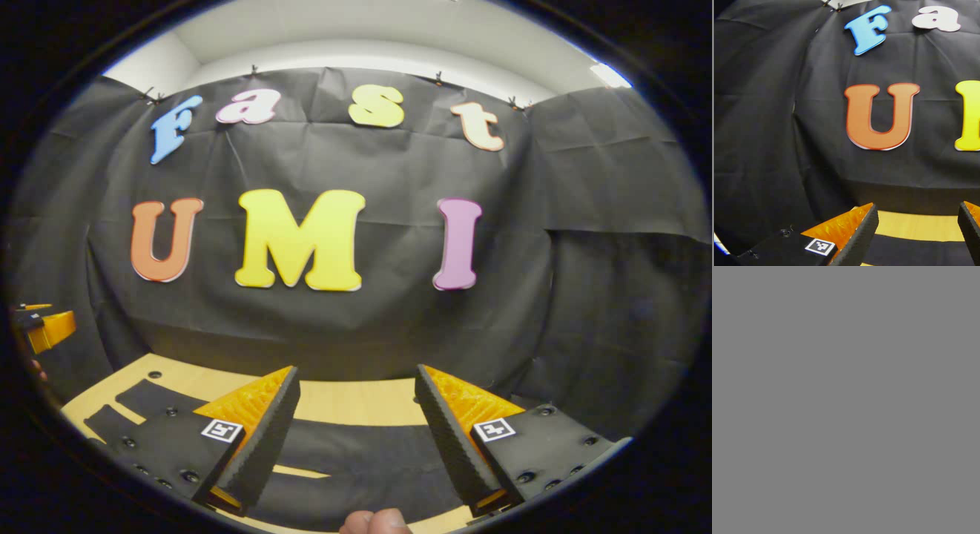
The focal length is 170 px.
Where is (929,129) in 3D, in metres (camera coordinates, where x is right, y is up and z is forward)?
(0.290, 0.015, 0.537)

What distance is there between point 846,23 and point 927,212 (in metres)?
1.145

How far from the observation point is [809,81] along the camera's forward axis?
0.844 metres

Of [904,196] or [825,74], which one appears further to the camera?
[825,74]

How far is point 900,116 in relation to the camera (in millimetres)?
595

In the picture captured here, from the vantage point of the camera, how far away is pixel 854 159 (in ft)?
2.249

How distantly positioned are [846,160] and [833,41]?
69.3 centimetres

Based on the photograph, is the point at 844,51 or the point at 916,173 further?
the point at 844,51

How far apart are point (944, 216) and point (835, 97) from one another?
2.446 ft

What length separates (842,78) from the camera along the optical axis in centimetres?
73.7

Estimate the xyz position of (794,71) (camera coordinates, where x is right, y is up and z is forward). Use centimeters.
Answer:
(-33.5, 37.5, 86.8)

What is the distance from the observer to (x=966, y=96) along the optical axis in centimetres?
46.5

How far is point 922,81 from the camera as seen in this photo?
55.7cm

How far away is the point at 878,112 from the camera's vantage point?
644 millimetres

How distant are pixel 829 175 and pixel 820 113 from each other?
0.317 m

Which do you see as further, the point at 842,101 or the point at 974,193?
the point at 842,101

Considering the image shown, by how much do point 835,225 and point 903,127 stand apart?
541 mm

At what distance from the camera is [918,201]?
55.9 cm

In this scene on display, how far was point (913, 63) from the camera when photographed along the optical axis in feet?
1.897

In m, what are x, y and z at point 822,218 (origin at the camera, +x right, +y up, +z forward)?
(-0.189, -0.507, 0.819)

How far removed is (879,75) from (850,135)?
0.303 metres
